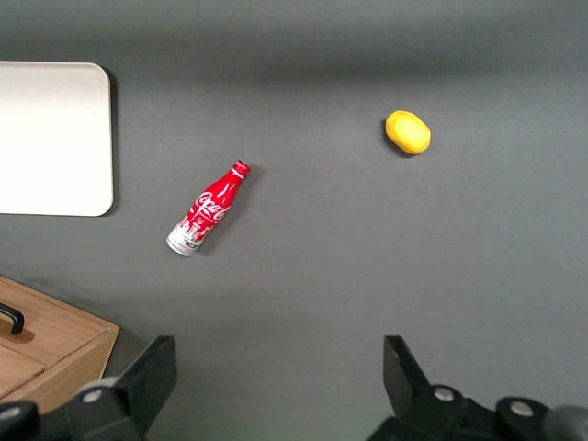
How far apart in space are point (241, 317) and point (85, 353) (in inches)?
10.26

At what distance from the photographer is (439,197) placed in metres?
0.63

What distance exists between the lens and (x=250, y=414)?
68.9 cm

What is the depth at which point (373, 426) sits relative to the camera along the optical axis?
68.5cm

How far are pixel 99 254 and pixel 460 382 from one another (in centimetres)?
72.6

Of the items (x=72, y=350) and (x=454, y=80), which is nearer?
(x=72, y=350)

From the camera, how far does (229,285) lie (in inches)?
25.99

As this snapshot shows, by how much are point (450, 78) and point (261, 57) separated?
0.33 meters

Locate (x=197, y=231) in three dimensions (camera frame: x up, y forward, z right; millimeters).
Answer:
(-19, 607, -173)

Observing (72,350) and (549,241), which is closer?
(72,350)

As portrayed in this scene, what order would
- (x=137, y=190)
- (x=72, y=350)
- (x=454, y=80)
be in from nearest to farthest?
(x=72, y=350)
(x=454, y=80)
(x=137, y=190)

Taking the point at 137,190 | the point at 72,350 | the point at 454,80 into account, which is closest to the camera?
the point at 72,350

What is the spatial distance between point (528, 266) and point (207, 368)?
24.83 inches

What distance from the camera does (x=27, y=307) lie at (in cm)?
61.6

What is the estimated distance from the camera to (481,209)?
0.63 metres

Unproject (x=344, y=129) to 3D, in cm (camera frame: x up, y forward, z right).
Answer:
(16.2, 62.1, 8.1)

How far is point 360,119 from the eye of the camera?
61.9 cm

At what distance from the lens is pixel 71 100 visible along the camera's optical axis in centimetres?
62.8

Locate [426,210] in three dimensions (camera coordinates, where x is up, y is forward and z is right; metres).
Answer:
(0.018, 0.633, 0.230)

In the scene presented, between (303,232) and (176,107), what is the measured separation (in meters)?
0.32

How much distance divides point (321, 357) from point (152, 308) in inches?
13.18

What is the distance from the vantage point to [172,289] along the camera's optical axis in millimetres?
665
